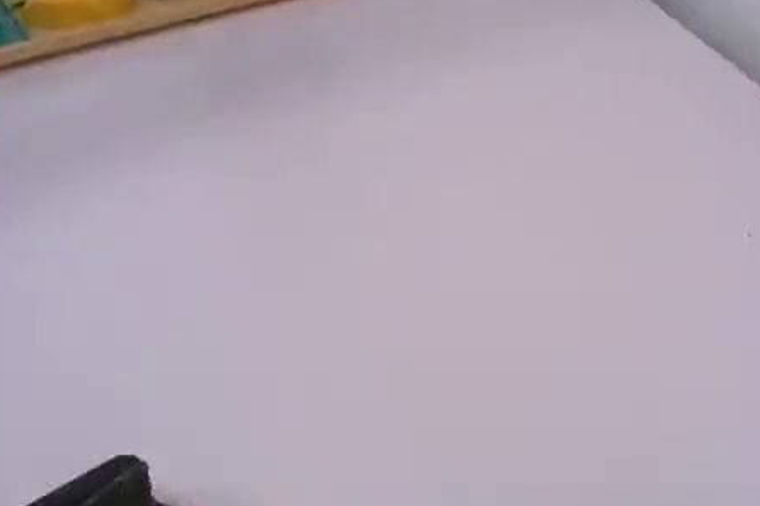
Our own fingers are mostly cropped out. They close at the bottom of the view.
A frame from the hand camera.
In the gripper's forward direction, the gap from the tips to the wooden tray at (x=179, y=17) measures 0.39 metres.
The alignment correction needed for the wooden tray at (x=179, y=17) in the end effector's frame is 0.19 metres left and 0.02 metres up.
